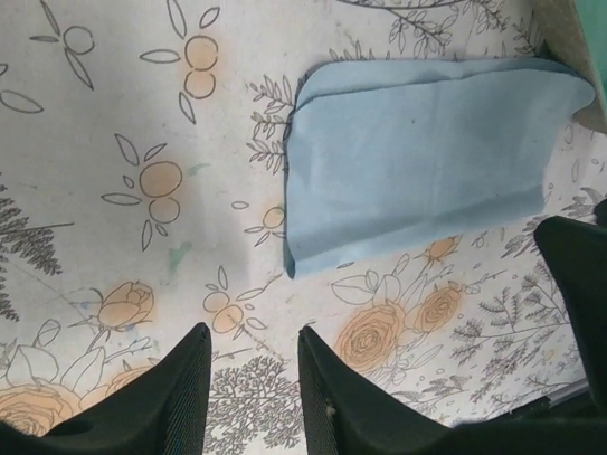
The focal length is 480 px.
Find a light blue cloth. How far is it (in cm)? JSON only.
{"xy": [423, 136], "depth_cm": 17.5}
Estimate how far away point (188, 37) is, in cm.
12.7
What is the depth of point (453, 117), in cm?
17.8
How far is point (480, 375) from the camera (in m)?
0.290
